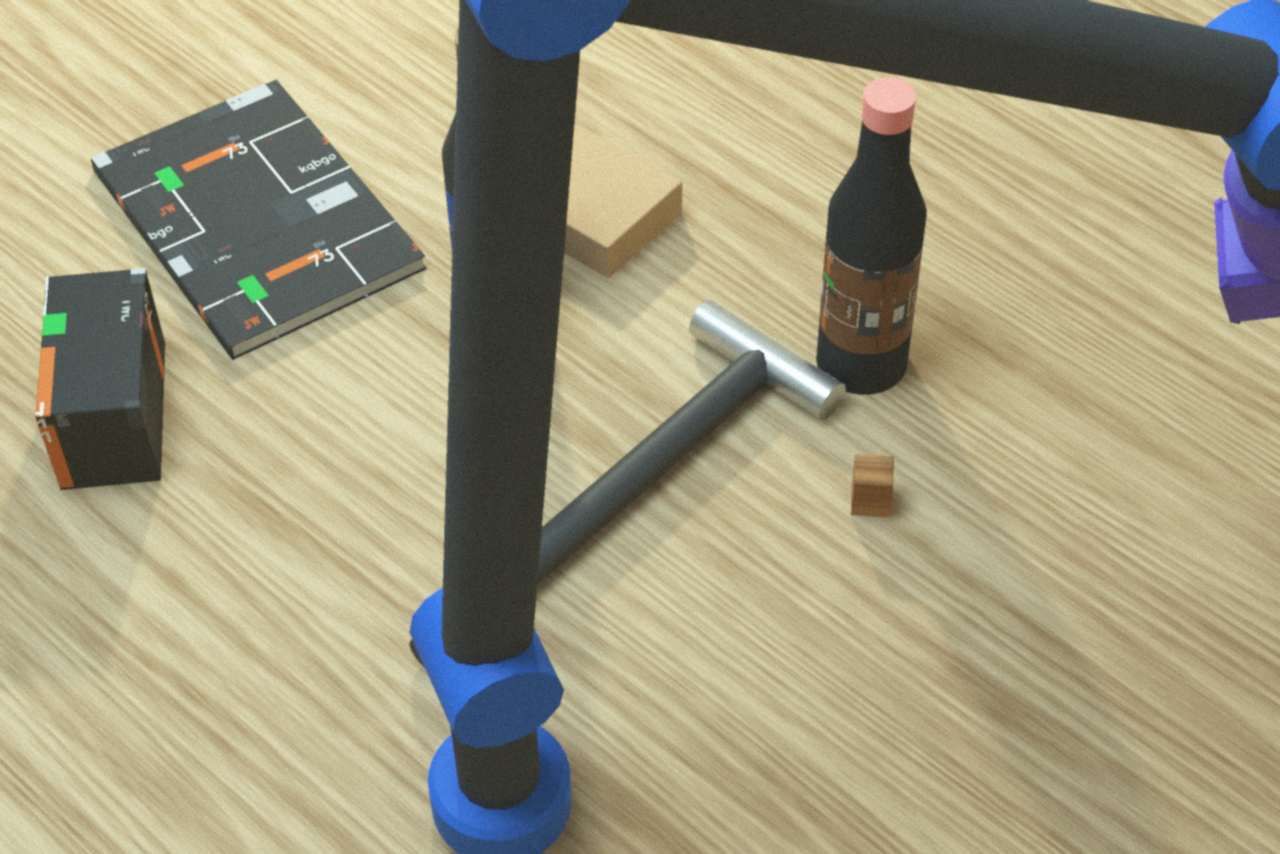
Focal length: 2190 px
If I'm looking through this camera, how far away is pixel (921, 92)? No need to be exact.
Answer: 1.6 m.
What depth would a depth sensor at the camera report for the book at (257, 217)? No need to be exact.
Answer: 1.5 m.
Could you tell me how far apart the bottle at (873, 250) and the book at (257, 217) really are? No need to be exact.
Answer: 0.4 m.
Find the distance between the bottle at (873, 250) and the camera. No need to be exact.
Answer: 1.3 m.
